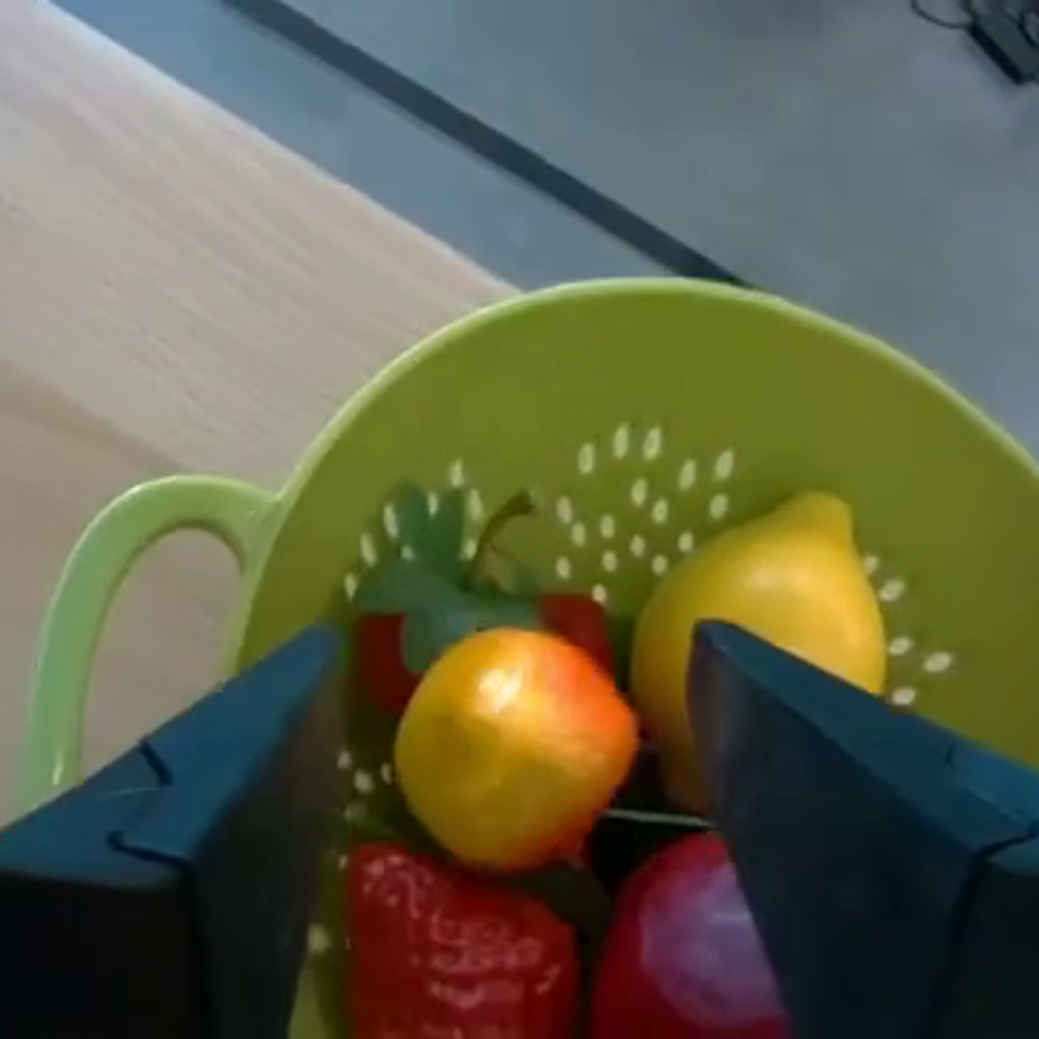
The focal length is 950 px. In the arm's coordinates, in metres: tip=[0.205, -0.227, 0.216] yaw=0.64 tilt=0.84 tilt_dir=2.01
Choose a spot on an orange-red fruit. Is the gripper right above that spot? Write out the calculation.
Orange-red fruit: pixel (515, 743)
Where the gripper would land: (477, 733)
Offset right in the image ≈ 0.005 m
Offset up in the image ≈ -0.001 m
Image right, in the arm's axes = (cos(yaw), sin(yaw)) = (cos(0.64), sin(0.64)) = (0.802, 0.597)
Image up, in the arm's axes = (-sin(yaw), cos(yaw)) = (-0.597, 0.802)
Move = offset right × image right + offset up × image up = 0.005 × (0.802, 0.597) + (-0.001) × (-0.597, 0.802) = (0.005, 0.002) m
Goal = tip + move = (0.205, -0.227) + (0.005, 0.002) = (0.210, -0.225) m
Length of the move = √(0.005² + 0.002²) = 0.005 m
Lined up (within 0.02 m)? 0.005 < 0.02, so yes
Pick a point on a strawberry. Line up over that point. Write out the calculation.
Strawberry: pixel (440, 953)
Where the gripper would land: (477, 733)
Offset right in the image ≈ -0.003 m
Offset up in the image ≈ -0.028 m
Image right, in the arm's axes = (cos(yaw), sin(yaw)) = (cos(0.64), sin(0.64)) = (0.802, 0.597)
Image up, in the arm's axes = (-sin(yaw), cos(yaw)) = (-0.597, 0.802)
Move = offset right × image right + offset up × image up = -0.003 × (0.802, 0.597) + (-0.028) × (-0.597, 0.802) = (0.014, -0.024) m
Goal = tip + move = (0.205, -0.227) + (0.014, -0.024) = (0.219, -0.251) m
Length of the move = √(0.014² + (-0.024)²) = 0.028 m
Lined up before the move (within 0.02 m)? 0.028 ≥ 0.02, so no
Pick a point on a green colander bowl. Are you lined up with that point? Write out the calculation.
Green colander bowl: pixel (1031, 578)
Where the gripper would land: (477, 733)
Offset right in the image ≈ 0.101 m
Offset up in the image ≈ 0.032 m
Image right, in the arm's axes = (cos(yaw), sin(yaw)) = (cos(0.64), sin(0.64)) = (0.802, 0.597)
Image up, in the arm's axes = (-sin(yaw), cos(yaw)) = (-0.597, 0.802)
Move = offset right × image right + offset up × image up = 0.101 × (0.802, 0.597) + 0.032 × (-0.597, 0.802) = (0.062, 0.086) m
Goal = tip + move = (0.205, -0.227) + (0.062, 0.086) = (0.267, -0.141) m
Length of the move = √(0.062² + 0.086²) = 0.106 m
Lined up (within 0.02 m)? 0.106 ≥ 0.02, so no
